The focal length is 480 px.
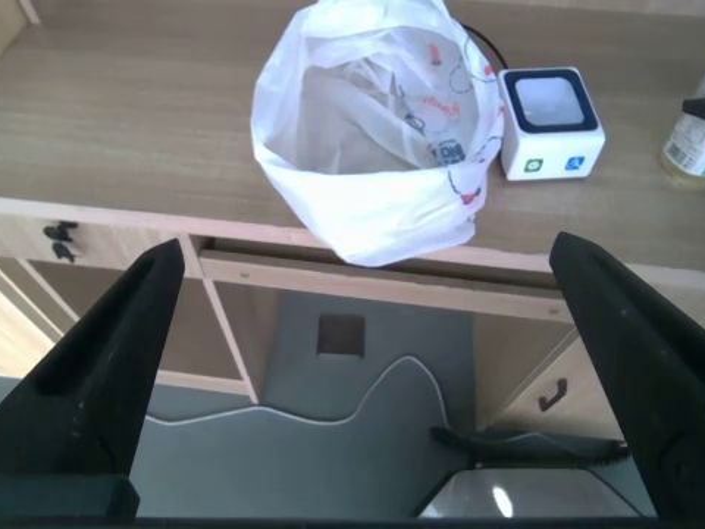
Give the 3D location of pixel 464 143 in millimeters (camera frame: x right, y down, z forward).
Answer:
(118, -128, 538)

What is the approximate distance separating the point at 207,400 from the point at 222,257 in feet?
1.987

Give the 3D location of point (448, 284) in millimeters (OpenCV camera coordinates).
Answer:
(105, 23, 557)

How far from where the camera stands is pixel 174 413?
1.042 m

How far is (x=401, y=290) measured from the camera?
0.574 meters

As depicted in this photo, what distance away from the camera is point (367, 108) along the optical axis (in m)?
0.574

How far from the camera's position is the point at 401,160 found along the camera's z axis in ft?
1.752

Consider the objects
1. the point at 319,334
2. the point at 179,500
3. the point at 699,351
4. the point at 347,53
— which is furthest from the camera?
the point at 319,334

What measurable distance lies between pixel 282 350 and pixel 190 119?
0.682 meters

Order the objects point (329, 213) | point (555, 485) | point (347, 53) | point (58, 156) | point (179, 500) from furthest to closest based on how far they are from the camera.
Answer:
point (179, 500), point (555, 485), point (347, 53), point (58, 156), point (329, 213)

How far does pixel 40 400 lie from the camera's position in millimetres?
79

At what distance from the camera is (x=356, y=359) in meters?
1.135

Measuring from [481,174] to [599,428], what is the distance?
70.3 centimetres

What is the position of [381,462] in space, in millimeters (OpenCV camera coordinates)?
(57, 407, 1012)

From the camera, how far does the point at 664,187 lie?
55.1 centimetres

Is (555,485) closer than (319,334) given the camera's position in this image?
Yes

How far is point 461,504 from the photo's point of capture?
825 millimetres

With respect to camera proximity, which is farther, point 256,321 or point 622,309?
point 256,321

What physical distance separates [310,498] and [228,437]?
0.212 m

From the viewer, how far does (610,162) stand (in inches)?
22.33

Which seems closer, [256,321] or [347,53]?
[347,53]

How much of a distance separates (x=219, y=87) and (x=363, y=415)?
0.738 m

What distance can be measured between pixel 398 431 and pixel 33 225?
2.613 ft
